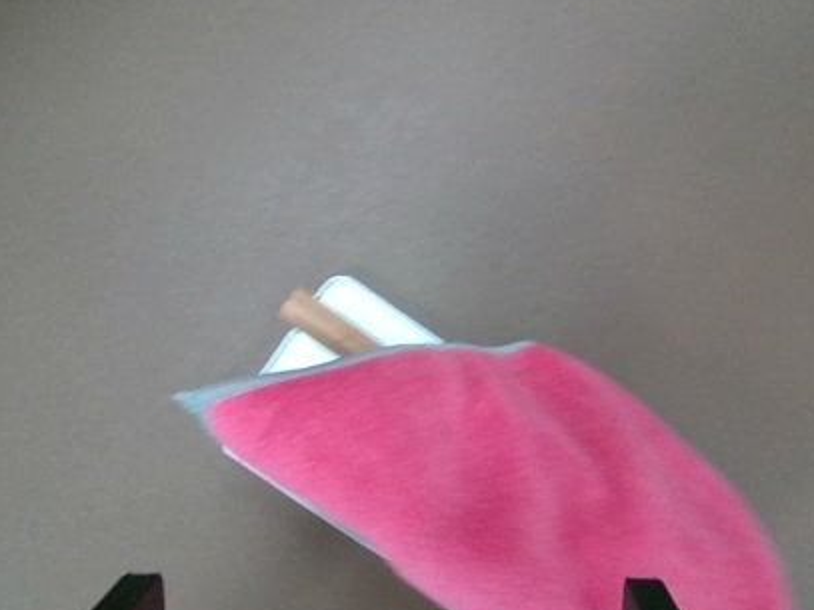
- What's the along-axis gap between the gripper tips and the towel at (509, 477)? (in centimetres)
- ~11 cm
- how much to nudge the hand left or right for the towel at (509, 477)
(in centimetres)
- right by 3 cm
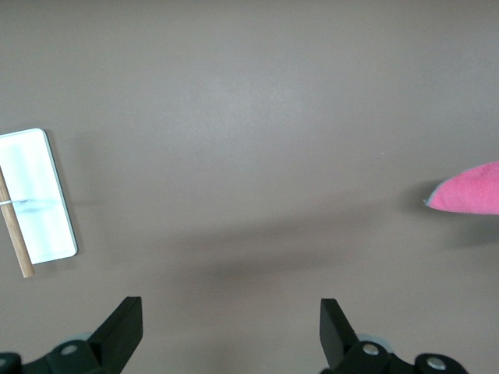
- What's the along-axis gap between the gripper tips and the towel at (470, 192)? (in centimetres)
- ~26 cm
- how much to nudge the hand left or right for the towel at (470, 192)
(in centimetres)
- right by 32 cm
